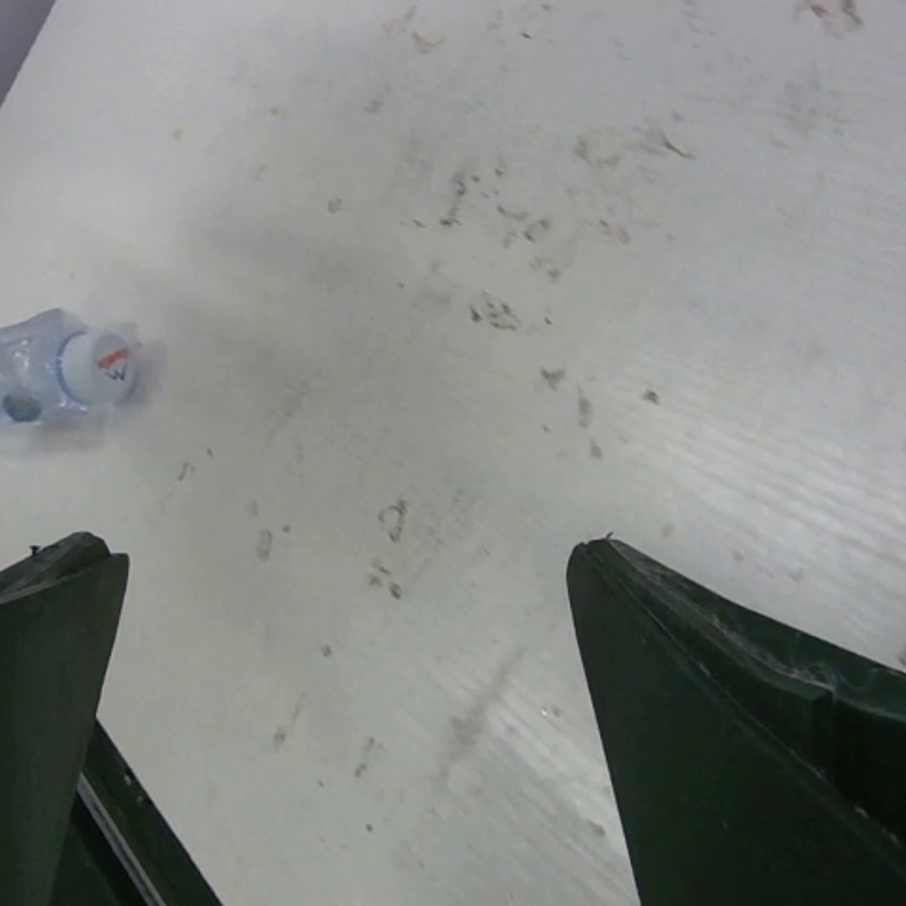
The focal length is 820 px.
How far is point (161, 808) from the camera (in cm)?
31.4
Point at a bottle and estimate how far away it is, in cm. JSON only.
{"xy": [46, 369], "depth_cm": 37.6}
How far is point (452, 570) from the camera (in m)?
0.267
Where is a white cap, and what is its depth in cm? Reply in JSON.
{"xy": [97, 353], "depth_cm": 36.7}
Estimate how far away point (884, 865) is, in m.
0.062
